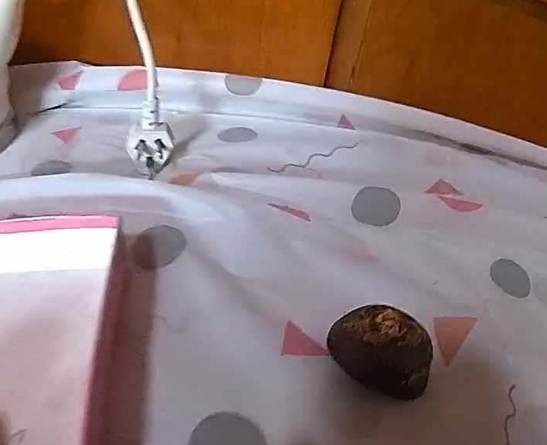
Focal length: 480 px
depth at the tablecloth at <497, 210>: 296mm
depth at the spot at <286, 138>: 378mm
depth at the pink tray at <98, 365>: 168mm
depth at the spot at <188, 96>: 395mm
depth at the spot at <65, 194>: 269mm
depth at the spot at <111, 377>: 186mm
